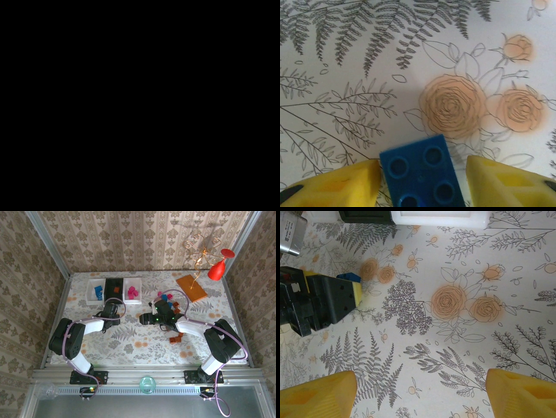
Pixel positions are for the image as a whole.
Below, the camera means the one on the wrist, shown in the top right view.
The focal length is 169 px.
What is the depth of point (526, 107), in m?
0.101
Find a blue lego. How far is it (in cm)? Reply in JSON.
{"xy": [418, 172], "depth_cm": 7.9}
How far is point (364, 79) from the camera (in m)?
0.102
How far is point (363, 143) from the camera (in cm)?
9.7
